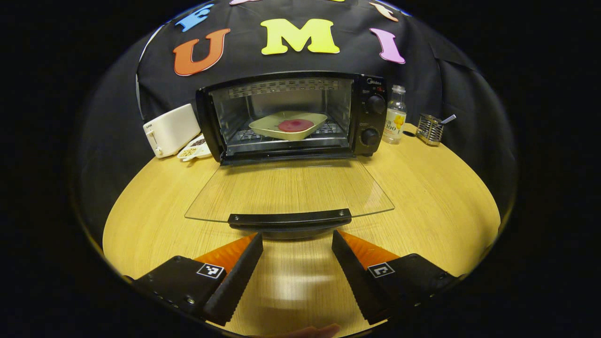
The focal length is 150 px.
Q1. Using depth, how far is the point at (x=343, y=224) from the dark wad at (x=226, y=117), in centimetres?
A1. I can't tell, because I don't see any dark wad.

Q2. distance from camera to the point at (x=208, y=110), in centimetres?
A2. roughly 20.6 centimeters

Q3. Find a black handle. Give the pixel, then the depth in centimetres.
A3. (x=289, y=218), 14.8 centimeters

